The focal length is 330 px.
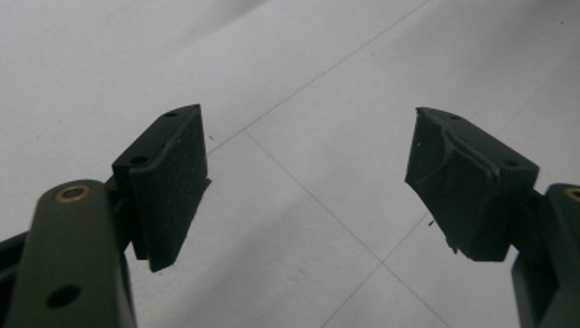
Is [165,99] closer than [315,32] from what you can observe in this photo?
Yes

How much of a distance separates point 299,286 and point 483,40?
0.624ft

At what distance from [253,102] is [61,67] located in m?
0.120

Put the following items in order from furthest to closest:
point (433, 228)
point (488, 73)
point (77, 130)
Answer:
point (488, 73), point (77, 130), point (433, 228)

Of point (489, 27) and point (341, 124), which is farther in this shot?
point (489, 27)

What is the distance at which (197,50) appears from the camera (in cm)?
20.1

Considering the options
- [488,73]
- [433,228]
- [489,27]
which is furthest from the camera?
[489,27]

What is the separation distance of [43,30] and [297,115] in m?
0.179

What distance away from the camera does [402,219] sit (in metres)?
0.146

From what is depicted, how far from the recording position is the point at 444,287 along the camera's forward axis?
0.132m

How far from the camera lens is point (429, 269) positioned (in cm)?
13.5

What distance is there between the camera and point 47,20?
0.707 ft

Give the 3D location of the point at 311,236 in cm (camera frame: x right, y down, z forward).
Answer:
(0.9, 3.1, 14.2)

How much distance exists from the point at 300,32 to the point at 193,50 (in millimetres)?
69

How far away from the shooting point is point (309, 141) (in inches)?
6.58

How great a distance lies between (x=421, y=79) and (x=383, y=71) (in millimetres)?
22

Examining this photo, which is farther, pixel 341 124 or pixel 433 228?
pixel 341 124

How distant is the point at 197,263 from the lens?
0.136 meters

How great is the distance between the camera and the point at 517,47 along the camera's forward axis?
20.4 centimetres

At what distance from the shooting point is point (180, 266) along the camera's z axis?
0.442 ft

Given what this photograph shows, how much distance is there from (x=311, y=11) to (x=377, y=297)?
0.595 feet

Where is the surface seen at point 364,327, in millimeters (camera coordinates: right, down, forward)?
(28, 62, 124)

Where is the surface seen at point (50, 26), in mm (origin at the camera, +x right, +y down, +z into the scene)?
(-158, -91, 212)
